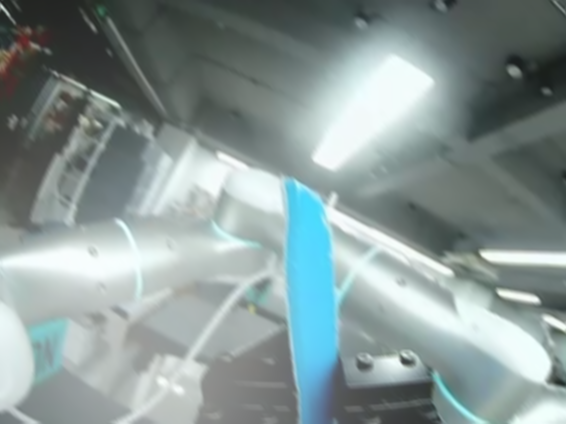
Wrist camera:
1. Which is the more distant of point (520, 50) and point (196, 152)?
Of point (520, 50) and point (196, 152), the one sitting further away is point (196, 152).
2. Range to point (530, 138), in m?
Along the camera's viewing axis, point (530, 138) is 1.72 m out.
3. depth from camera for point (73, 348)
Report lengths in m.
Point (73, 348) lies at roughly 1.25 m from the camera.
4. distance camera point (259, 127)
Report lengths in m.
The range from the camera to point (259, 127) is 4.75 m.
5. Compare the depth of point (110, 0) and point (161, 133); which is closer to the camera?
Between point (161, 133) and point (110, 0), the nearer to the camera turns out to be point (110, 0).
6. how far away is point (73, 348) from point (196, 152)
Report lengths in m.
Measured point to point, point (196, 152) and point (73, 348) are 4.33 m apart.
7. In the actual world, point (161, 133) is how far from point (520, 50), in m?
Between point (161, 133) and point (520, 50), the distance is 5.26 m.
